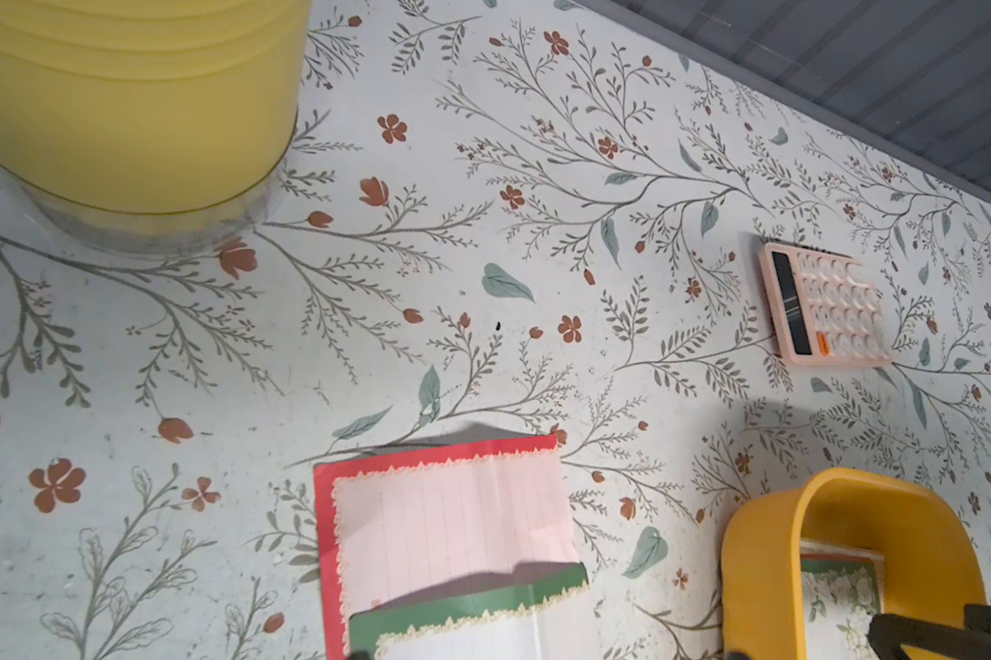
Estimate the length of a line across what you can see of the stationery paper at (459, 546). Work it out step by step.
Real size: about 12.0 cm
Endpoints: (321, 568), (573, 529)
Size in the image = sqrt((573 - 321)^2 + (568 - 529)^2) = 255 px
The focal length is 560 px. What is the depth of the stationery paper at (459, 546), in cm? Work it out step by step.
Depth = focal length * real size / size in the image = 560 * 12.0 / 255 = 26.4 cm
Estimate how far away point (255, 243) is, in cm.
25.2
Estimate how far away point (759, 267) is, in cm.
41.3
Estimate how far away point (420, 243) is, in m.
0.29
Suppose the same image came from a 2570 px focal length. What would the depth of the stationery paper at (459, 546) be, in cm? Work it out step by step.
Depth = focal length * real size / size in the image = 2570 * 12.0 / 255 = 120.9 cm
